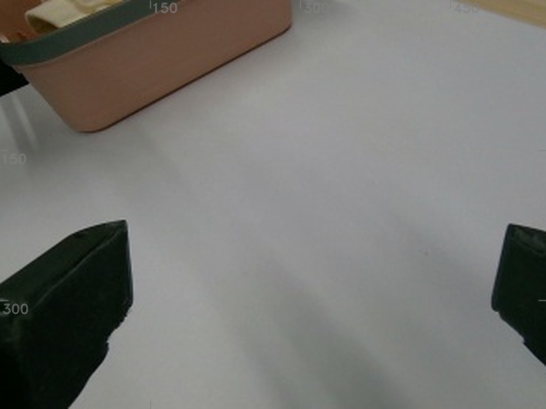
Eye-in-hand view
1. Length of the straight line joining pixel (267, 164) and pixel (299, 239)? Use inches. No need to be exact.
3 inches
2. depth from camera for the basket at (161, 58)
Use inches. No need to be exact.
12 inches
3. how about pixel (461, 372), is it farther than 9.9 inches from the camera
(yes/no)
no
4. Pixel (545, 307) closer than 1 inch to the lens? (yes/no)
no
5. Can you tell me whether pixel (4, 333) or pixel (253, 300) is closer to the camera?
pixel (4, 333)
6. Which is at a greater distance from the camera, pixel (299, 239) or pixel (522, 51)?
pixel (522, 51)
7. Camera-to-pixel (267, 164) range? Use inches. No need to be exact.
11 inches
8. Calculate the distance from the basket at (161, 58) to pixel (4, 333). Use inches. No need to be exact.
12 inches
